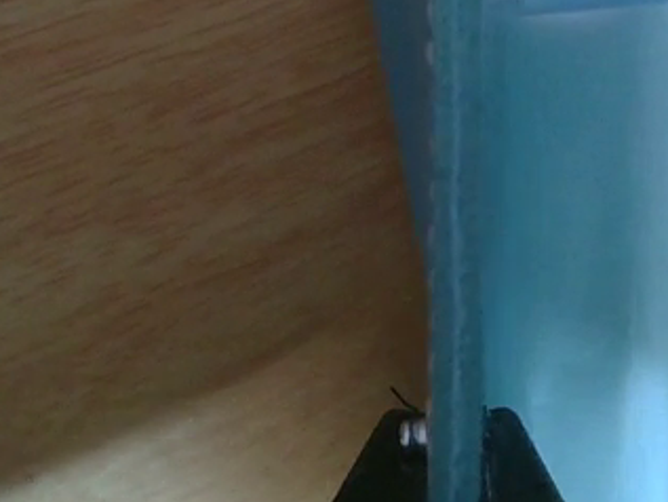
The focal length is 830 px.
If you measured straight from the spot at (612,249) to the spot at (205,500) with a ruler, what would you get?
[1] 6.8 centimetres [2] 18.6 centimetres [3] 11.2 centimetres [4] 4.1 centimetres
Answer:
[1] 6.8 centimetres
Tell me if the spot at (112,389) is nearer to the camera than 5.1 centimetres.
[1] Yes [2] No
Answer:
[2] No
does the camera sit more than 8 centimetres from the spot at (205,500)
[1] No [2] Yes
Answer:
[2] Yes
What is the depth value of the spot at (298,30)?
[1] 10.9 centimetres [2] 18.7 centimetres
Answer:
[1] 10.9 centimetres
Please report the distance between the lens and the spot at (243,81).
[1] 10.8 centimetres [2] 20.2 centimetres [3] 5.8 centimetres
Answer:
[1] 10.8 centimetres
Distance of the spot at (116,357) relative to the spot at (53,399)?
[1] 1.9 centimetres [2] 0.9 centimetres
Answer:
[2] 0.9 centimetres
